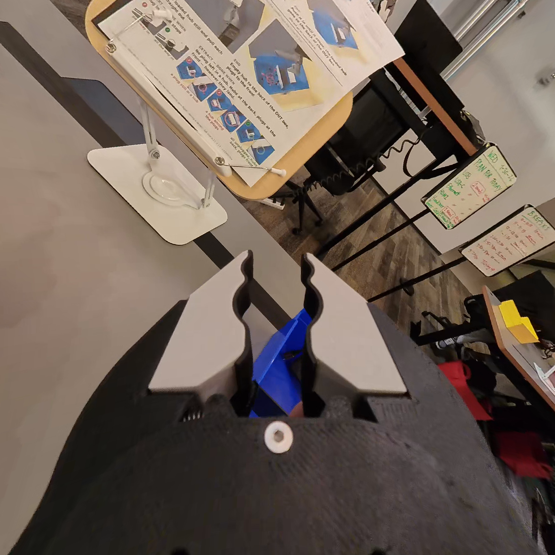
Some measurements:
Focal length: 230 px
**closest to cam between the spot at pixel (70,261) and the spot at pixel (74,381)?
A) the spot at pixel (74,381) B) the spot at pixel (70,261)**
A) the spot at pixel (74,381)

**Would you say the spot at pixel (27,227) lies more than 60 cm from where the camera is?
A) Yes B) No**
B) No

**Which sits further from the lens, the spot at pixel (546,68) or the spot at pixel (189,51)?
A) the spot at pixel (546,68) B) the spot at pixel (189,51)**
A) the spot at pixel (546,68)

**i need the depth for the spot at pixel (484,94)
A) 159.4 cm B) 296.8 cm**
B) 296.8 cm

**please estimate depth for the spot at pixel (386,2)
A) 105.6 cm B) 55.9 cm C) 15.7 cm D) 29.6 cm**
A) 105.6 cm

